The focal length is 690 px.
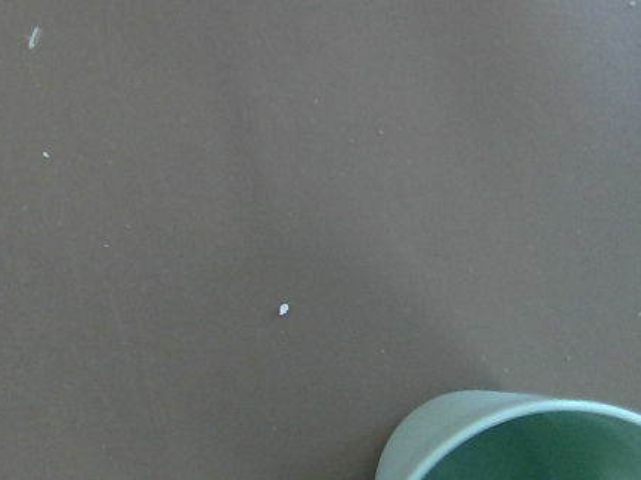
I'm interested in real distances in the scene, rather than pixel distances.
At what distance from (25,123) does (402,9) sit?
12.2cm

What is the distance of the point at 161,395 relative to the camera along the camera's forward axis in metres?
0.206

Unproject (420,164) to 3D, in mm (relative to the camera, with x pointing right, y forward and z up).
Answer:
(31, 213, 24)

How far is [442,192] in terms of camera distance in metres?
0.213

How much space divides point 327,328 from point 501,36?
108 millimetres

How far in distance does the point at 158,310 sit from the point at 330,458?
0.221ft

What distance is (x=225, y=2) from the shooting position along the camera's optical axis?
0.216m

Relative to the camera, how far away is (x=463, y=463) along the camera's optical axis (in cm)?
20.6

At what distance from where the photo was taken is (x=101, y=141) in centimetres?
21.2

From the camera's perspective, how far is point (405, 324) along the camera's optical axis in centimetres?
20.9

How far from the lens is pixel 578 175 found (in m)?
0.214

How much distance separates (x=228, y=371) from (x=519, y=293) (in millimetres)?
92

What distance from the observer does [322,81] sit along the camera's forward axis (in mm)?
215

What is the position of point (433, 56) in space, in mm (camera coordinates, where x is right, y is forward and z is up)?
(36, 216, 58)

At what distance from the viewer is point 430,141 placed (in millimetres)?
214

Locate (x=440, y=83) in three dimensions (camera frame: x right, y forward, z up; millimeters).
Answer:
(38, 216, 50)

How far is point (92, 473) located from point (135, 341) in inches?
1.55

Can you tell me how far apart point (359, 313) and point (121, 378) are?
0.073m
